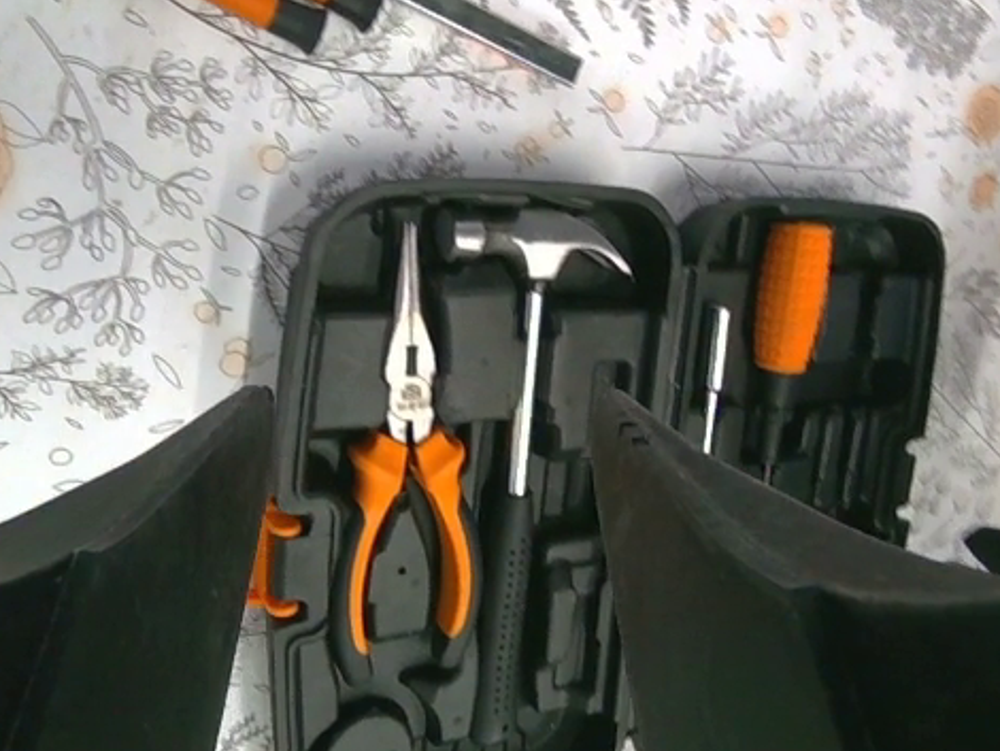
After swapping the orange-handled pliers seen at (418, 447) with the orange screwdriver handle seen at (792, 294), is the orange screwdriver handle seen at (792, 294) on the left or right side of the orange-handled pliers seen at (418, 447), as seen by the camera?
left
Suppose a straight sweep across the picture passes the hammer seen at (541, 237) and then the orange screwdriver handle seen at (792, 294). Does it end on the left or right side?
right
